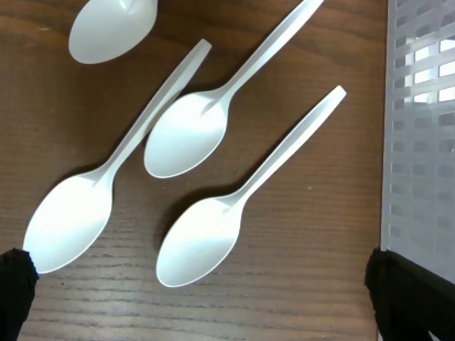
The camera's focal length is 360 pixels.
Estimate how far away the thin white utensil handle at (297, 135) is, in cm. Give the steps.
Actual size ≈ 10.2 cm
Endpoints: (237, 196), (344, 90)
Size in the image = √((344 − 237)² + (196 − 90)²) = 151 px
Depth = focal length × actual size / size in the image = 360 × 10.2 / 151 = 24.3 cm
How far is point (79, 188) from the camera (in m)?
0.204
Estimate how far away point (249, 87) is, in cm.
22.9
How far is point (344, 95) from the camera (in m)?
0.239
